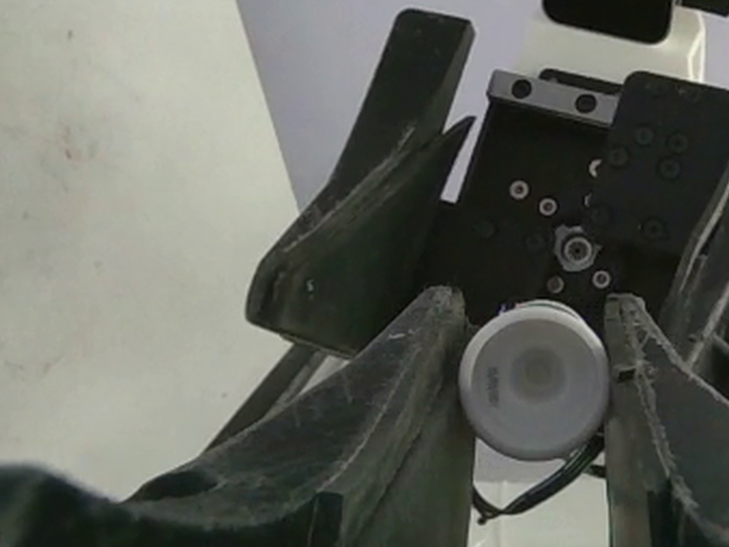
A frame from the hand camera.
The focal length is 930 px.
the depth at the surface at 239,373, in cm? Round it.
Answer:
around 73cm
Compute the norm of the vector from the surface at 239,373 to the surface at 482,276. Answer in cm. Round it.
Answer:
around 49cm
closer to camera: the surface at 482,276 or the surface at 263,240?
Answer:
the surface at 482,276
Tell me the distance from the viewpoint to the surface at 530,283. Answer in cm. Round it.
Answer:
around 25cm
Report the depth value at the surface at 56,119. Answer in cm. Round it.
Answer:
around 58cm
